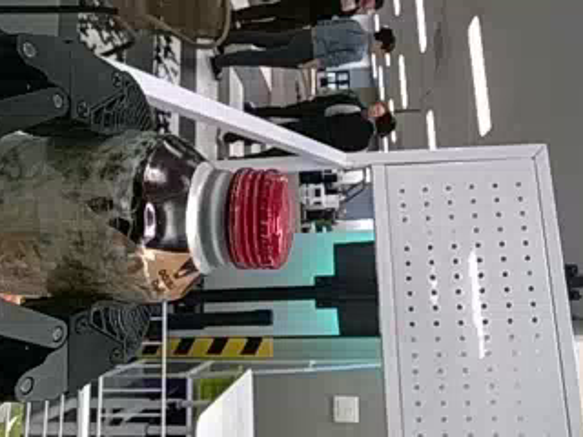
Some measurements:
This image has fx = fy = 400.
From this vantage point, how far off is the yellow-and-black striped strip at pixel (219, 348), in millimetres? About 2021 mm from the camera.
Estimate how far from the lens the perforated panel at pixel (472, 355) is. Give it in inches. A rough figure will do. It's about 16 in away.
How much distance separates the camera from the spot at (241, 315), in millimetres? I'd say 1642 mm.
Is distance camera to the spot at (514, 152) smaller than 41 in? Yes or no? Yes
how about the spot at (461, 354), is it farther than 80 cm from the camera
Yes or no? No
